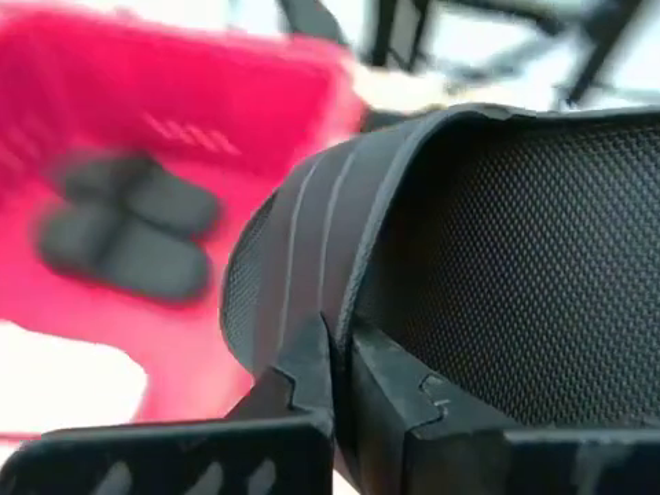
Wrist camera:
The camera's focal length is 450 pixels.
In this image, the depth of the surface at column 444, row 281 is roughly 16.2 centimetres.
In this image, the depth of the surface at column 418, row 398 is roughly 6.6 centimetres.
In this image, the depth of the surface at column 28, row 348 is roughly 42.6 centimetres.
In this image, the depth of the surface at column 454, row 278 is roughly 16.0 centimetres.
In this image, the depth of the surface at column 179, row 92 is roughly 51.5 centimetres.
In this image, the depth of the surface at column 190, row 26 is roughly 46.6 centimetres.
